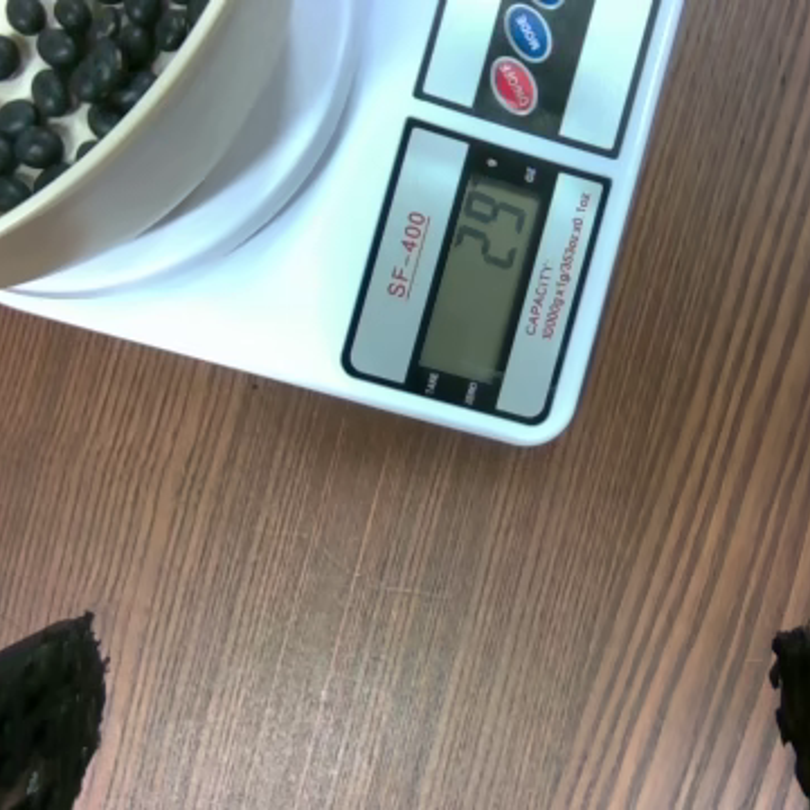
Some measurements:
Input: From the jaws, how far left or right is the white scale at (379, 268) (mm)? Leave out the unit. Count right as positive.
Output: -20
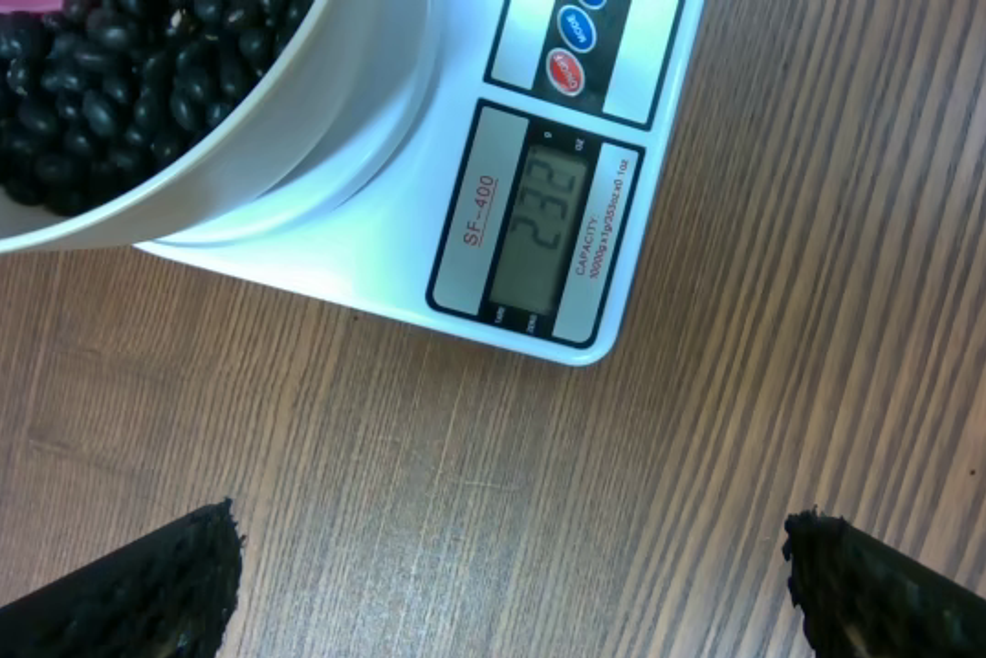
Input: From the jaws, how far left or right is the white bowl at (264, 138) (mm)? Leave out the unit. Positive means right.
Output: -51
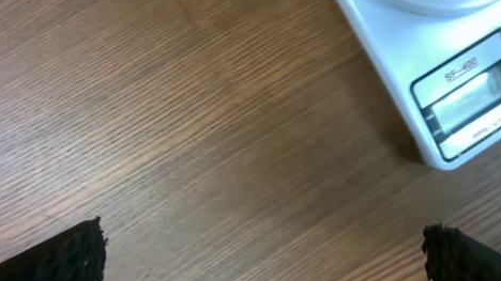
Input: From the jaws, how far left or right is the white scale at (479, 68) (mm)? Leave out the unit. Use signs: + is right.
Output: +121
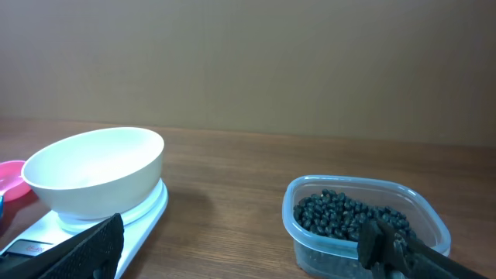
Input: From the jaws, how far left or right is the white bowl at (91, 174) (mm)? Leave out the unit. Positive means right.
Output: -240
